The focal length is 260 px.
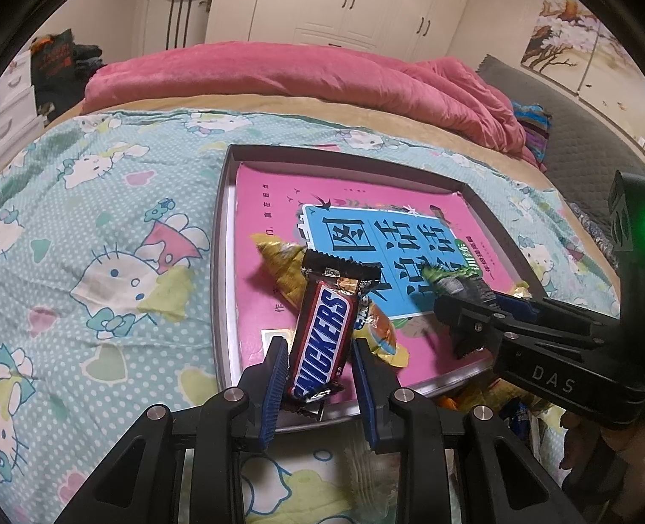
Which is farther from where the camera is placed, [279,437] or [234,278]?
[234,278]

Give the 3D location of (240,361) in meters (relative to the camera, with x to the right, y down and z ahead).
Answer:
(-0.043, 0.051, 0.125)

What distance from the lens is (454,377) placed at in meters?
0.144

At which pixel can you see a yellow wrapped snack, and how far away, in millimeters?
(284, 263), 147 millimeters

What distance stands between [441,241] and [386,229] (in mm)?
66

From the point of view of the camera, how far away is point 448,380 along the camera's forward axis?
0.141m

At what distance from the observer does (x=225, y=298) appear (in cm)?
14.3

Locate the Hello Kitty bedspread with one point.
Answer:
(93, 263)

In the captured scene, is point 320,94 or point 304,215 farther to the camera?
point 320,94

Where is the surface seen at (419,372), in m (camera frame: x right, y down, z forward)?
(0.062, 0.069, 0.148)

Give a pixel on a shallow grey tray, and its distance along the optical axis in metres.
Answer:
[220,284], 0.137 metres

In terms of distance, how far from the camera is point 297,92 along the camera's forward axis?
18.17 inches

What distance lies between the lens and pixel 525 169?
83.3 cm

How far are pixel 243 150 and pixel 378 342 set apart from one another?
200 millimetres

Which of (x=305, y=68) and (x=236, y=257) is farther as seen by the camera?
(x=305, y=68)

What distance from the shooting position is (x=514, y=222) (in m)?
0.341

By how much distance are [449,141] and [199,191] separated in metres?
0.586

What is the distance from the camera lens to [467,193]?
31.0cm

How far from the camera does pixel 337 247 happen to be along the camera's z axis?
20.2 centimetres

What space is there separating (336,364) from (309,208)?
150 mm
